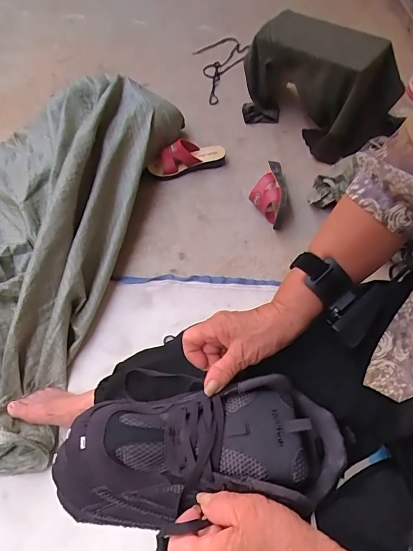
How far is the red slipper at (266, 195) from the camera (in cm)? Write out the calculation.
Opposite edges: (273, 161), (273, 229)
Actual size parallel to the image plane: about 18.1 cm
Apparent size = 229 - 161 = 68 px
Focal length: about 370 px
Distance = focal length * actual size / apparent size = 370 * 18.1 / 68 = 98.5 cm
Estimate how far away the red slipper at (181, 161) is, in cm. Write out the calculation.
Opposite edges: (147, 169), (224, 149)
Actual size parallel to the image plane: about 23.3 cm
Apparent size = sqrt((224 - 147)^2 + (169 - 149)^2) = 80 px
Distance = focal length * actual size / apparent size = 370 * 23.3 / 80 = 107.8 cm
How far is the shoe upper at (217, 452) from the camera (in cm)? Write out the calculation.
Opposite edges: (52, 467), (344, 445)
Actual size parallel to the image plane: about 29.0 cm
Apparent size = sqrt((344 - 52)^2 + (467 - 445)^2) = 293 px
Distance = focal length * actual size / apparent size = 370 * 29.0 / 293 = 36.6 cm
